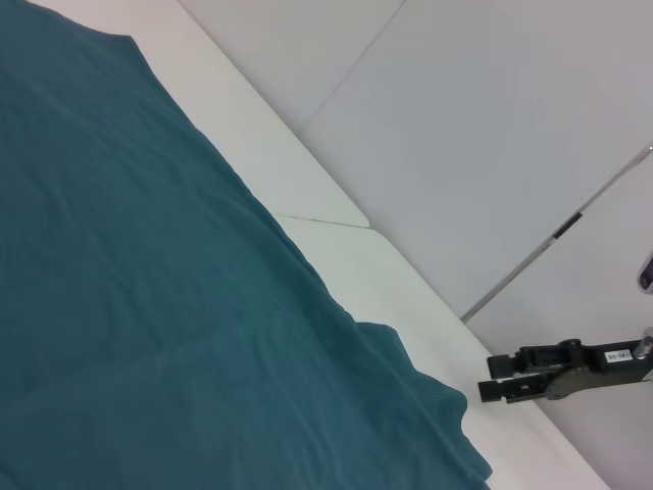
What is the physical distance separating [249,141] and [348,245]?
185 millimetres

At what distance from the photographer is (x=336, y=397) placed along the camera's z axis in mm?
461

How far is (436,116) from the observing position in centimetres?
84.2

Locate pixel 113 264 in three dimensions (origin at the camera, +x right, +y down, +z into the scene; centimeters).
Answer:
(-13.2, 1.0, 40.2)

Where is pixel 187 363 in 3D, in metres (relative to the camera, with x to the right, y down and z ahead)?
(-0.080, 0.069, 0.377)

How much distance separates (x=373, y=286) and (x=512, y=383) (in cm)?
17.8

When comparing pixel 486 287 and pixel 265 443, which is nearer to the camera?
pixel 265 443

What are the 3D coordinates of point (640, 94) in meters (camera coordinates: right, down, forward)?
(0.362, -0.175, 0.709)

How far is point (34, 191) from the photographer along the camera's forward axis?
40.4cm

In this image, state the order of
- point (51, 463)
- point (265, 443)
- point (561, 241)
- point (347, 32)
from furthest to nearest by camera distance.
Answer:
point (347, 32)
point (561, 241)
point (265, 443)
point (51, 463)

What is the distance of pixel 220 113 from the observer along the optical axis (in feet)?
2.603

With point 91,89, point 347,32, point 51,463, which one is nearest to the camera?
point 51,463

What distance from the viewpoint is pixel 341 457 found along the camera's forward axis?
0.412 m

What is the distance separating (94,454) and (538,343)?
625 mm

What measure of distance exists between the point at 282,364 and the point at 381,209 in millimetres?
483

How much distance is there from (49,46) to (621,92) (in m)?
0.611

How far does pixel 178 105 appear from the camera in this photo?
69.0cm

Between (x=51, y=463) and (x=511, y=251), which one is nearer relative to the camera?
(x=51, y=463)

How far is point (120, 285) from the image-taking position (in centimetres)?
39.1

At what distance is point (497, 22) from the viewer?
79.0 cm

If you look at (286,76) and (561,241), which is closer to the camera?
(561,241)

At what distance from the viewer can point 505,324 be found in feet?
2.639

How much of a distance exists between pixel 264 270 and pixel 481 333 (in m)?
0.393
